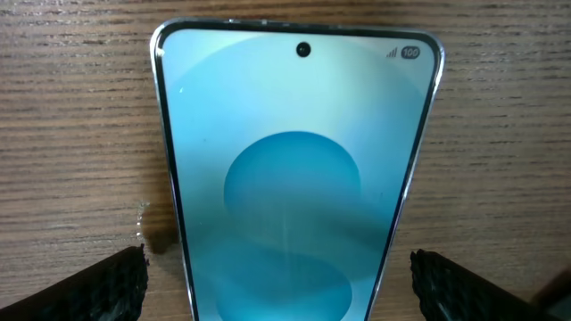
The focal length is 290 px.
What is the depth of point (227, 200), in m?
0.085
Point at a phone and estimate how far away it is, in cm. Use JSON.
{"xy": [296, 101], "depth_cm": 7.3}
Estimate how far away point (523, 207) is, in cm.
10.9
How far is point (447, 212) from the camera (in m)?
0.107
